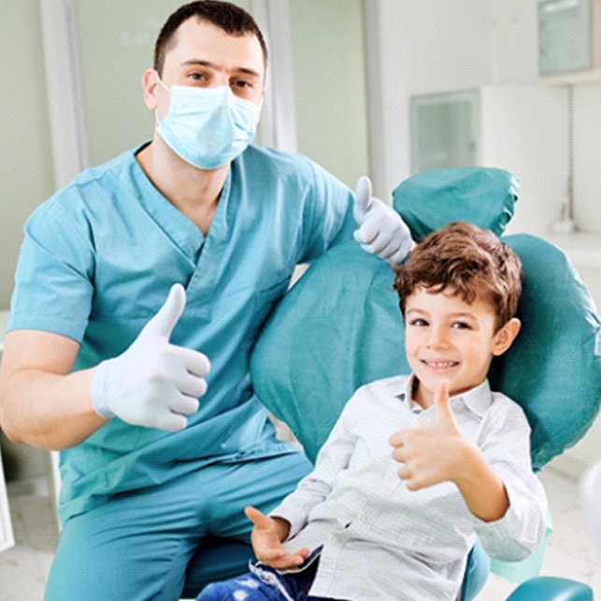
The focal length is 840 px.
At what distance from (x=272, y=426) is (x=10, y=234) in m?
1.55

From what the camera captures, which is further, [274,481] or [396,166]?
[396,166]

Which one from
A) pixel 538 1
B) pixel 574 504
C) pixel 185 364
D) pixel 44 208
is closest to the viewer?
pixel 185 364

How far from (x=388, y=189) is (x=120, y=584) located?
237 cm

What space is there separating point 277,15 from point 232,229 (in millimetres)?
1763

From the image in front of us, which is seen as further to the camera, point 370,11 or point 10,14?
point 370,11

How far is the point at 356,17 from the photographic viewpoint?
10.8ft

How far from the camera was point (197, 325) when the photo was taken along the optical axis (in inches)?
60.8

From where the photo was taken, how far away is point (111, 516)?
4.78 ft

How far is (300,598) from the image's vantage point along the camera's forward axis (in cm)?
118

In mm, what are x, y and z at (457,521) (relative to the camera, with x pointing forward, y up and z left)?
(1154, -302, -215)

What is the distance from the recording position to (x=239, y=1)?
306 centimetres

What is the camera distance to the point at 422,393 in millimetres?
1281

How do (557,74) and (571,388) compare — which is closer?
(571,388)

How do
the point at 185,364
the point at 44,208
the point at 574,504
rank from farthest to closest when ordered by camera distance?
the point at 574,504, the point at 44,208, the point at 185,364

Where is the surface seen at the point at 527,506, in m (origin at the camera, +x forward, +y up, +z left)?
(1.03, -0.25, -0.28)

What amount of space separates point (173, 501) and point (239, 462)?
0.15 m

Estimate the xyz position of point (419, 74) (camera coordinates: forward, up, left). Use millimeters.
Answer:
(3488, 935, -491)

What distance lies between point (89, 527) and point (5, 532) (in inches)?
37.5

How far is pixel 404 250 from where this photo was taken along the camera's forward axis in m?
1.49

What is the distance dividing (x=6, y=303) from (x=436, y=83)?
1.94 metres

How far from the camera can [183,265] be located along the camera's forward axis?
154 centimetres

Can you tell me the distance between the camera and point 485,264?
46.9 inches
